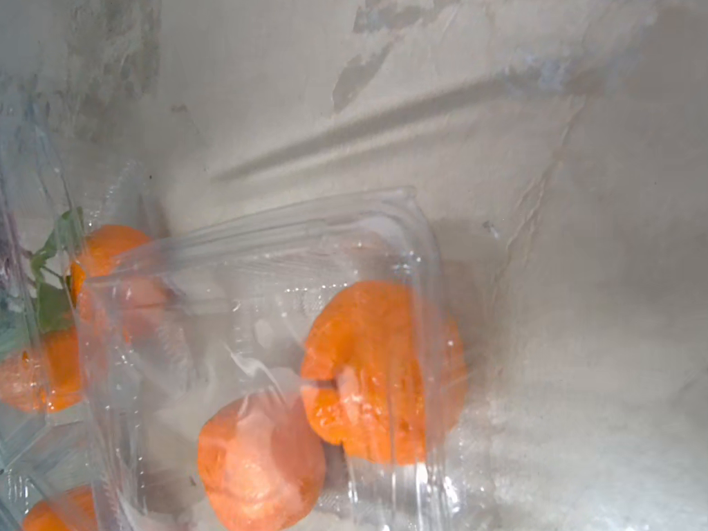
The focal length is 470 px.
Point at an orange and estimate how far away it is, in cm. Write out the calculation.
Location: (362, 390)
Endpoints: (378, 462), (388, 282)
Apparent size = sqrt((388 - 378)^2 + (462 - 282)^2) = 180 px
Real size ≈ 6.0 cm
Depth = focal length * real size / apparent size = 470 * 6.0 / 180 = 15.7 cm
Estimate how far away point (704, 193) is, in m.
0.124
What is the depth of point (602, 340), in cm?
14.1
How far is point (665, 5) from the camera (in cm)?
12.6
